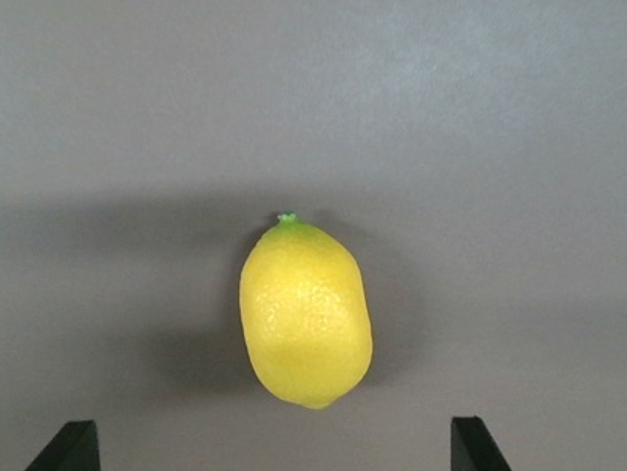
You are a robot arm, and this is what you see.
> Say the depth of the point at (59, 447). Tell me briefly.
0.135 m or so.
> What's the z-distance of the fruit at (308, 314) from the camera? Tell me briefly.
0.255 m.
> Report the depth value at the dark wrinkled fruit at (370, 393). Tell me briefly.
I can't see the dark wrinkled fruit here.
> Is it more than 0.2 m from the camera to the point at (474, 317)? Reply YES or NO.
YES.
